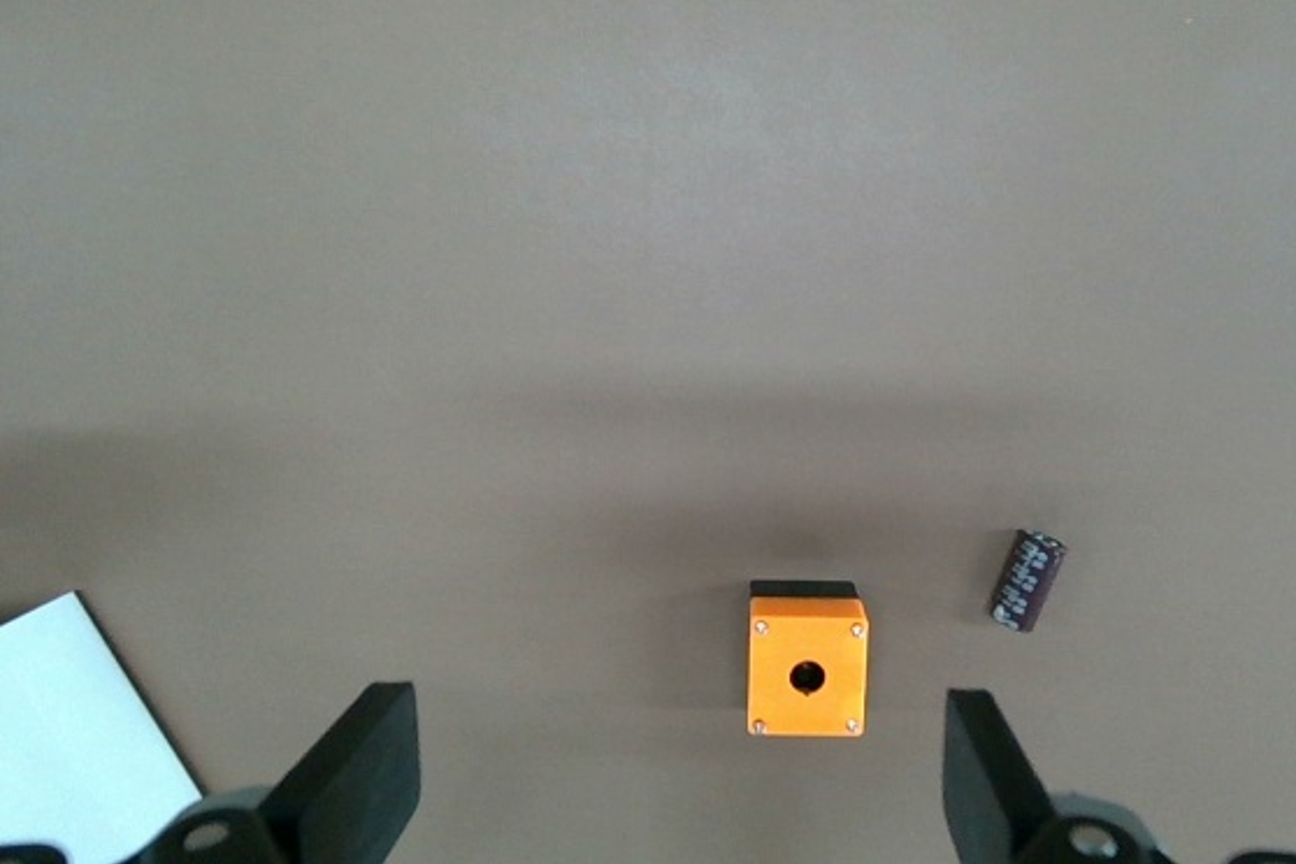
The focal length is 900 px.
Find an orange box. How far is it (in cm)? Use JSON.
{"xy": [807, 625], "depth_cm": 54.9}
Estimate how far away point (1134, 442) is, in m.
0.595
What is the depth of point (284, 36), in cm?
54.9
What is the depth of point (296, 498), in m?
0.595
